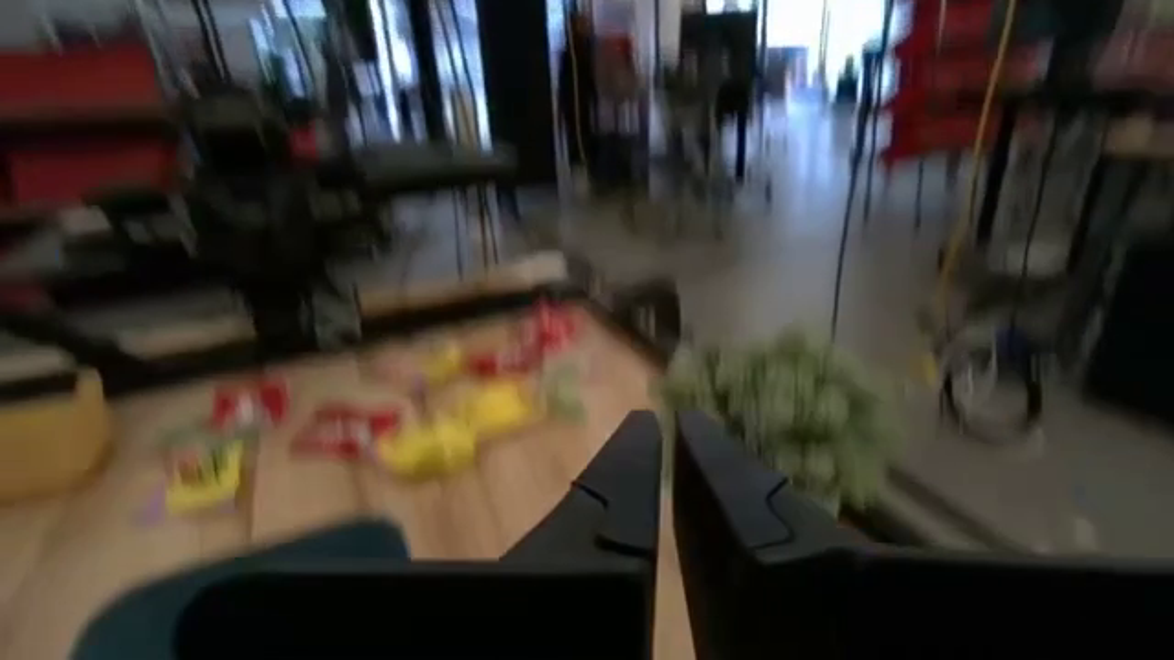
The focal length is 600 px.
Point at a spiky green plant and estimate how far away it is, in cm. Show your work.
Pixel: (793, 400)
Opposite edges: (702, 348), (889, 465)
Size in the image = √((889 - 702)² + (465 - 348)²) = 221 px
Real size ≈ 13.0 cm
Distance from the camera = focal length × real size / size in the image = 600 × 13.0 / 221 = 35.3 cm
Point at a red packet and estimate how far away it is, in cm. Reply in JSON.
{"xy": [343, 429], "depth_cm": 54.1}
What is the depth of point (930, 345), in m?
2.417
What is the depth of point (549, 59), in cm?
387.2
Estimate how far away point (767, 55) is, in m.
4.189
